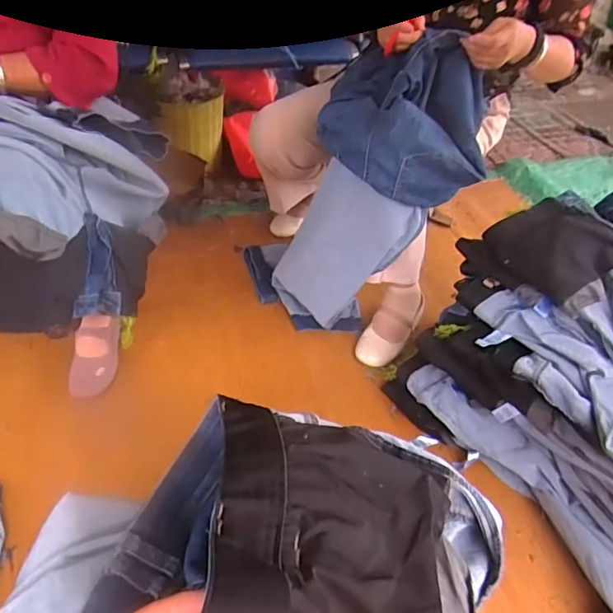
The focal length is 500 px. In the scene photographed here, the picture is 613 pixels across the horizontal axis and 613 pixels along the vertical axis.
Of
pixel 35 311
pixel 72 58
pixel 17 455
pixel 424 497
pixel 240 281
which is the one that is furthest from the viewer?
pixel 240 281

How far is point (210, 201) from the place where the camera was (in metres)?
1.451

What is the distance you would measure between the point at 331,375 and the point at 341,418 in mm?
105

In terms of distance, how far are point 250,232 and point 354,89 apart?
53.1 centimetres

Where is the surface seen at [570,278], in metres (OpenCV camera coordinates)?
(0.409, -0.043, 0.773)

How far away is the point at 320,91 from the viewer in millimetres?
1000

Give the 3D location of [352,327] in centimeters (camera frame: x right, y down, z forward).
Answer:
(10.8, 5.0, 118.0)

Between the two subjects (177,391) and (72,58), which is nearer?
(72,58)

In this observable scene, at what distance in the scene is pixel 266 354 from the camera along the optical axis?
1121mm

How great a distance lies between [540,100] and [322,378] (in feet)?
5.226

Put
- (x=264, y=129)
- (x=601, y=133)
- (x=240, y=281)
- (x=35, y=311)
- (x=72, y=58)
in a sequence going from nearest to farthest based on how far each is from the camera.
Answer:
(x=35, y=311), (x=72, y=58), (x=264, y=129), (x=240, y=281), (x=601, y=133)

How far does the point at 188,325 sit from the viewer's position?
114.8 centimetres

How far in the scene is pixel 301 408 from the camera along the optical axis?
103.6cm

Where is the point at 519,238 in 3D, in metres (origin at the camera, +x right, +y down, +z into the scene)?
(0.345, -0.110, 0.807)

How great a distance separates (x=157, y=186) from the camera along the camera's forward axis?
0.891m

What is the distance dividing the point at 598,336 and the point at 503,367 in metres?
0.147

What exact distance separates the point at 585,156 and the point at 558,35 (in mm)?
916

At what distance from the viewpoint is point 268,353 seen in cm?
112.5

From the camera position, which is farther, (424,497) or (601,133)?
(601,133)

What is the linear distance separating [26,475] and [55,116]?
0.629 metres

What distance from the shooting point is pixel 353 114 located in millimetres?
875

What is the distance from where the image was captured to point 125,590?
1.172 feet

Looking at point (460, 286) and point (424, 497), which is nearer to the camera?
point (424, 497)
